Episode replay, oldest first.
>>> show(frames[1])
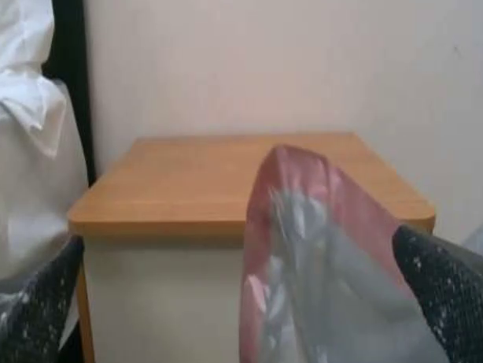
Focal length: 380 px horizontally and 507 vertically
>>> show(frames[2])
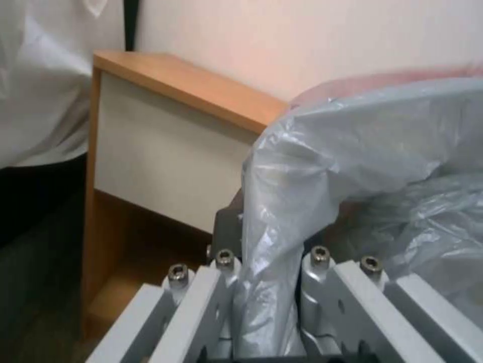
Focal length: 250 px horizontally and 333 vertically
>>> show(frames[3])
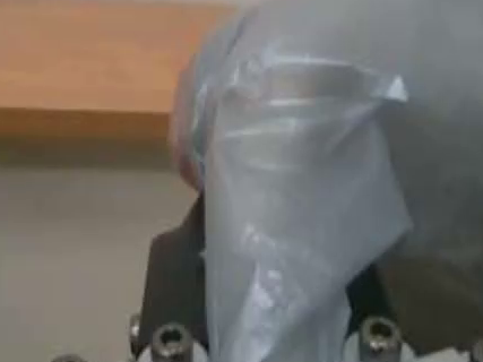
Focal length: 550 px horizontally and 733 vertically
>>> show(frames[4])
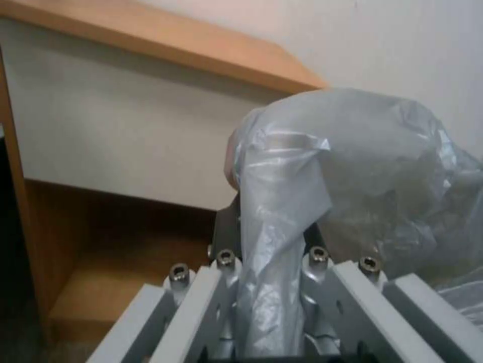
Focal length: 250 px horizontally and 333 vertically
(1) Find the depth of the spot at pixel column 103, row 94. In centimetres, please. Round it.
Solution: 29
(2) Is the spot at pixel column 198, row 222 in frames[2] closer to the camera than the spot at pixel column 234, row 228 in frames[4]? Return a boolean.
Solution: False
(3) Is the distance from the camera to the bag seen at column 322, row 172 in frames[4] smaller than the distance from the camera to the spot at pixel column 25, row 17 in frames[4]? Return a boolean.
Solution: True
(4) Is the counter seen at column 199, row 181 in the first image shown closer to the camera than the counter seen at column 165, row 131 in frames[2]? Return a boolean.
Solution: False
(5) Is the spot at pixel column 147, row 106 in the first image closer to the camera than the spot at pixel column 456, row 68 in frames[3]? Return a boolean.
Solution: False
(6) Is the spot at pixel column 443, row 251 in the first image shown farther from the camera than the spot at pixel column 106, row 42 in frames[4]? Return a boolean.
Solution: False
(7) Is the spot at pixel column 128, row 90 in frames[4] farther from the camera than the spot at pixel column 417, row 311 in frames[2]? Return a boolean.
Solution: True
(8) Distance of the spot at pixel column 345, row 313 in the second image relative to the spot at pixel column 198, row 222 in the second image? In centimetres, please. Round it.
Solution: 35
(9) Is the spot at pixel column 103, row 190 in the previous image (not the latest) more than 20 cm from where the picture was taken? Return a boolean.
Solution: True
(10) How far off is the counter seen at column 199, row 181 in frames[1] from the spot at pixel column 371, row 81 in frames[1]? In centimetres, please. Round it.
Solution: 38
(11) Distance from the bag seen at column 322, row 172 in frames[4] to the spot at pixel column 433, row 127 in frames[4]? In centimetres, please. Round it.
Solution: 7
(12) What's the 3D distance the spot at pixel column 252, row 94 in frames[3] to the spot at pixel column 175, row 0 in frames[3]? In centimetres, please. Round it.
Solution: 53
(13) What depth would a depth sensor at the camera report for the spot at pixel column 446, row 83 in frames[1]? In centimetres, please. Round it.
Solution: 72
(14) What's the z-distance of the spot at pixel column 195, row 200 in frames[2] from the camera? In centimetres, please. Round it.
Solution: 41
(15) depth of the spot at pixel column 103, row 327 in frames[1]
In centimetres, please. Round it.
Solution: 45
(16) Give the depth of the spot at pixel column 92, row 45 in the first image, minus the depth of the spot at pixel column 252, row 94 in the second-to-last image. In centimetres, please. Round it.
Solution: 57
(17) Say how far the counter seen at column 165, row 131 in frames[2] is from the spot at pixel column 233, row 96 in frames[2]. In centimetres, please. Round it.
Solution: 15
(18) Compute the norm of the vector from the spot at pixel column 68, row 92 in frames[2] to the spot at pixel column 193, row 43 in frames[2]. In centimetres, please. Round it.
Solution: 34
